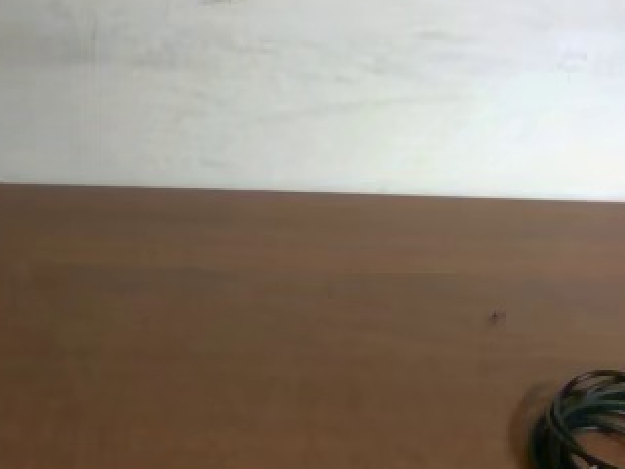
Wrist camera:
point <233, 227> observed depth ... 55.1 cm.
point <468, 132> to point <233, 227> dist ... 23.7 cm.
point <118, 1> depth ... 55.4 cm.
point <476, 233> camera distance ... 57.3 cm.
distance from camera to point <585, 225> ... 60.0 cm.
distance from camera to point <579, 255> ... 54.6 cm.
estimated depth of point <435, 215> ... 60.2 cm.
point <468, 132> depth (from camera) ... 62.1 cm.
